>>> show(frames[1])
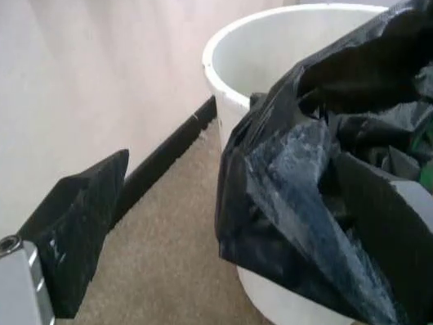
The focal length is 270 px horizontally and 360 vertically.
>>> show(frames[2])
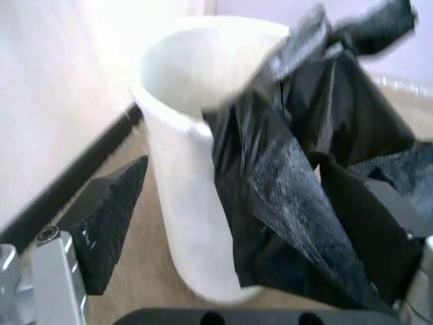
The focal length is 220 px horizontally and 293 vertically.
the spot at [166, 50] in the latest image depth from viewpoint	31.8 centimetres
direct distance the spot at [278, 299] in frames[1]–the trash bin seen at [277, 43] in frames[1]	27.5 centimetres
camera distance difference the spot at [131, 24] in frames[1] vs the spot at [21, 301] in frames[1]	41.7 centimetres
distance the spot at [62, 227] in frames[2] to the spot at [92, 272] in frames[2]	1.6 centimetres
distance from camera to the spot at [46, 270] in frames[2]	6.2 centimetres
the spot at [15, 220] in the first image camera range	37.8 centimetres
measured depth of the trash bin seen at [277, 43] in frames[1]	40.2 centimetres
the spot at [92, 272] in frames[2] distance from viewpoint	7.8 centimetres
